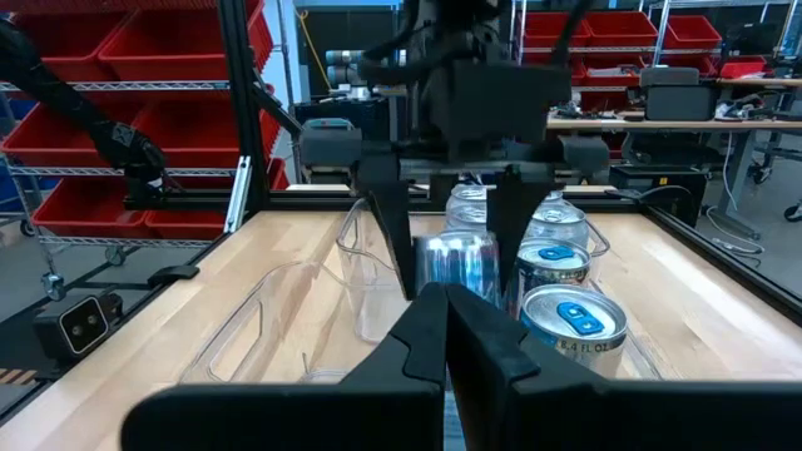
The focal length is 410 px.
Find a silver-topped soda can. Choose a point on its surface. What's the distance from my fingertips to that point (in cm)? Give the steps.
Where the fingertips would meet: at (444, 296), depth ≈ 10.9 cm
Silver-topped soda can: at (455, 254), depth ≈ 22.5 cm
Forward = object depth - fingertip depth = 22.5 - 10.9 = 11.6 cm
Right of the fingertips ≈ 1.7 cm
Down from the fingertips ≈ -0.3 cm
Straight-line distance = √(forward² + right² + down²) = √(11.6² + 1.7² + (-0.3)²) = 11.7 cm
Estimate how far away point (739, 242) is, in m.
2.651
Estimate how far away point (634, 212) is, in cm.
74.9
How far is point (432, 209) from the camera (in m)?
0.782
